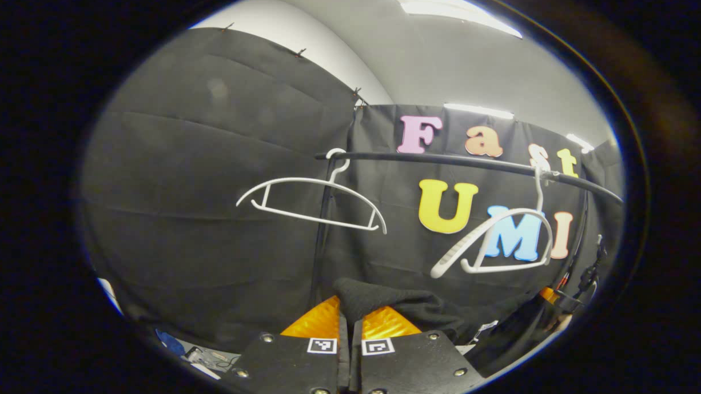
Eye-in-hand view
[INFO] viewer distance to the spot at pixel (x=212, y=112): 530 mm
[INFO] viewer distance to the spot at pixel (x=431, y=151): 1046 mm
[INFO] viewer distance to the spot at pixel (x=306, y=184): 1006 mm
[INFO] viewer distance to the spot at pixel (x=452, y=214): 898 mm
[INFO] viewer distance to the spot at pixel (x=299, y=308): 910 mm
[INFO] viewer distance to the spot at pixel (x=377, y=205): 1077 mm
